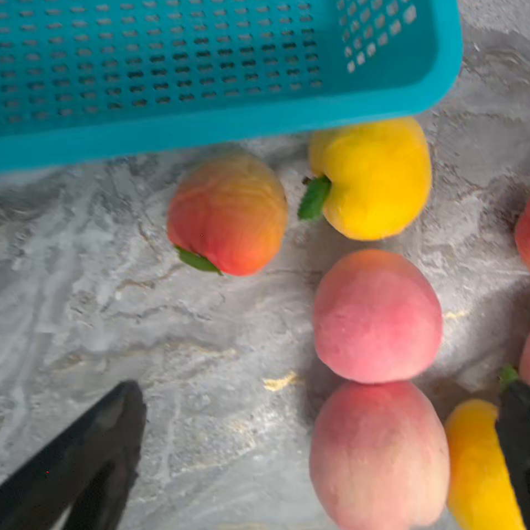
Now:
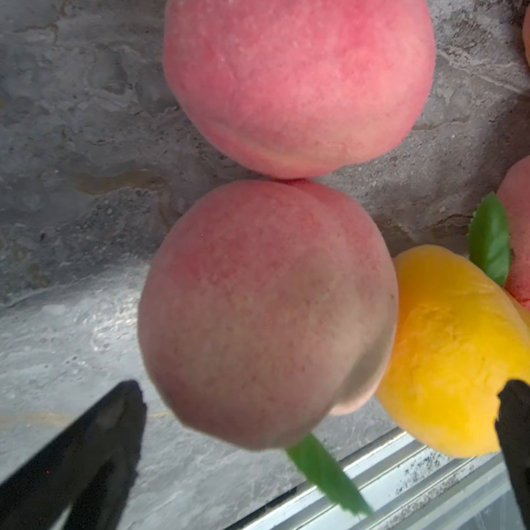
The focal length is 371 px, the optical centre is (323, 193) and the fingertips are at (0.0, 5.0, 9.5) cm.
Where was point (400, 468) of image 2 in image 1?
out of view
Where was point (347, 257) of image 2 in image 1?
[411, 432]
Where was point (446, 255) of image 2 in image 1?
[483, 412]
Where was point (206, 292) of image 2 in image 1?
[345, 457]
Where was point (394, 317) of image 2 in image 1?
[445, 463]
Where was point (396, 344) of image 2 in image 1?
[452, 479]
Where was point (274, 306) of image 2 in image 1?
[377, 463]
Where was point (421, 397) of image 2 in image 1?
[476, 515]
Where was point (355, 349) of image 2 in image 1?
[421, 485]
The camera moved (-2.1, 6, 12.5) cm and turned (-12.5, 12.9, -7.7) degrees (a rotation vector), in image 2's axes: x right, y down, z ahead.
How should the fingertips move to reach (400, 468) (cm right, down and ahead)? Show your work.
Match in image 1: out of view, so can't triangulate
Estimated depth ≈ 22.1 cm
Right of the camera ≈ 4.6 cm
Down from the camera ≈ 15.3 cm
Offset = (right, down, depth) − fingertips = (4.6, 15.3, 22.1) − (0.0, 5.0, 9.5) = (4.6, 10.3, 12.6) cm
Would the fingertips close on that exact spot? no
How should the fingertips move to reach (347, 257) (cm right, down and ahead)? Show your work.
Match in image 1: (411, 432)
Lens distortion: small, but non-square pixels can throw off triangulation
Estimated depth ≈ 10.5 cm
Right of the camera = (x − centre x) × depth ÷ focal length = (347 − 323) × 10.5 ÷ 371 = 0.7 cm
Down from the camera = (y − centre y) × depth ÷ focal length = (257 − 193) × 10.5 ÷ 371 = 1.8 cm
Offset = (right, down, depth) − fingertips = (0.7, 1.8, 10.5) − (0.0, 5.0, 9.5) = (0.7, -3.2, 1.0) cm
Would the fingertips close on that exact spot? no
